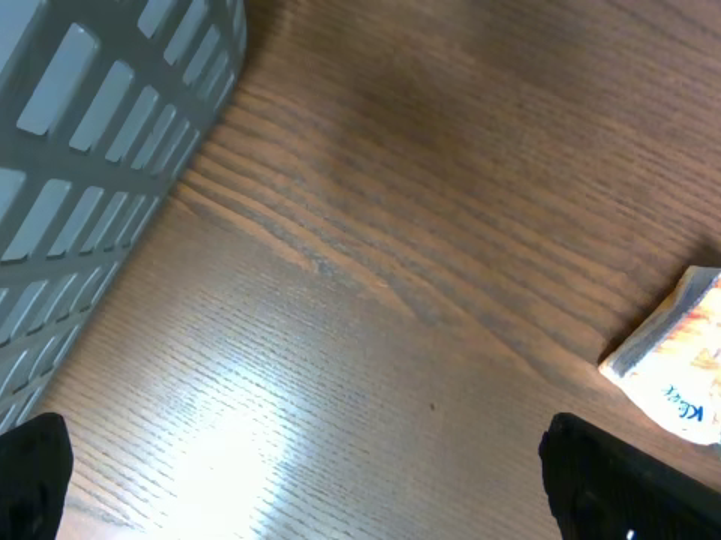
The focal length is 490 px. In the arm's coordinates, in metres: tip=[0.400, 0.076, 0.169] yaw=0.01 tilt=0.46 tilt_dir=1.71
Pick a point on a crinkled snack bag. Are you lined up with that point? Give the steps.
Crinkled snack bag: at (699, 353)
Going straight down, the gripper lands at: (317, 330)
Offset right in the image: about 0.184 m
Offset up in the image: about -0.003 m
Image right, in the arm's axes = (cos(yaw), sin(yaw)) = (cos(0.01), sin(0.01)) = (1.000, 0.010)
Image up, in the arm's axes = (-sin(yaw), cos(yaw)) = (-0.010, 1.000)
Move = offset right * image right + offset up * image up = 0.184 * (1.000, 0.010) + (-0.003) * (-0.010, 1.000) = (0.184, -0.001) m
New position = tip + move = (0.400, 0.076) + (0.184, -0.001) = (0.584, 0.075) m
Distance to move = sqrt(0.184^2 + (-0.001)^2) = 0.184 m
Lined up (within 0.02 m)? 0.184 >= 0.02, so no
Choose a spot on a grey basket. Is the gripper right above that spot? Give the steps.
Grey basket: at (18, 111)
Going straight down, the gripper lands at: (317, 330)
Offset right in the image: about -0.069 m
Offset up in the image: about 0.071 m
Image right, in the arm's axes = (cos(yaw), sin(yaw)) = (cos(0.01), sin(0.01)) = (1.000, 0.010)
Image up, in the arm's axes = (-sin(yaw), cos(yaw)) = (-0.010, 1.000)
Move = offset right * image right + offset up * image up = -0.069 * (1.000, 0.010) + 0.071 * (-0.010, 1.000) = (-0.070, 0.070) m
New position = tip + move = (0.400, 0.076) + (-0.070, 0.070) = (0.330, 0.146) m
Distance to move = sqrt((-0.070)^2 + 0.070^2) = 0.099 m
Lined up (within 0.02 m)? 0.099 >= 0.02, so no
